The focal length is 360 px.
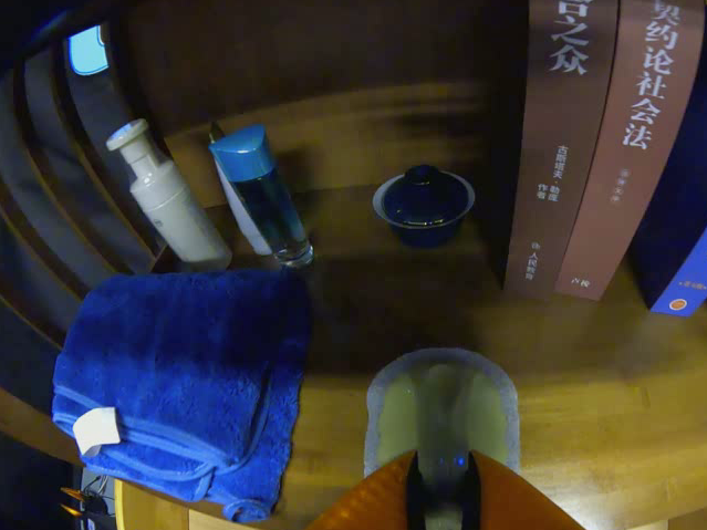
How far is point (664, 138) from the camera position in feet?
0.363

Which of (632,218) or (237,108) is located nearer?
(632,218)

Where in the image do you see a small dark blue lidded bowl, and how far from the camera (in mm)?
(424, 201), 250 mm

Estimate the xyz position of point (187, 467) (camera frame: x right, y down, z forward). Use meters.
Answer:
(-0.103, 0.119, 0.157)

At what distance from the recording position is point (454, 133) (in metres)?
0.298

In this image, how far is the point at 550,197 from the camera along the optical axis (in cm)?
16.3

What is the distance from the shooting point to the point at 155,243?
0.347 metres

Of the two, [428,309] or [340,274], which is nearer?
[428,309]

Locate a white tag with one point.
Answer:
(96, 429)

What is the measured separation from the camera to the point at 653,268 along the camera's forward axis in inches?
7.60

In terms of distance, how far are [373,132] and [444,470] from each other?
0.305m

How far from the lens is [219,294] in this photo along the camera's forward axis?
0.218 meters

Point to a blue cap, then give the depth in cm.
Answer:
[243,153], 21.3 cm

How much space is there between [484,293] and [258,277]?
6.10 inches

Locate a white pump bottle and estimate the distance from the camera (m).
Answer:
[167, 199], 0.259 m

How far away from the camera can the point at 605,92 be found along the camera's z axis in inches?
4.22

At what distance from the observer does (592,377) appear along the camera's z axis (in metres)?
0.177

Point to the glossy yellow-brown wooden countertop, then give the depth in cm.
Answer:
[615, 421], 15.2 cm

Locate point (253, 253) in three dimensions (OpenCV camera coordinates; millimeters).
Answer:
(-95, -14, 334)

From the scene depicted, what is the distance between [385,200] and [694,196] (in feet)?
0.692

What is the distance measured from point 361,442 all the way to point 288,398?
0.054 m
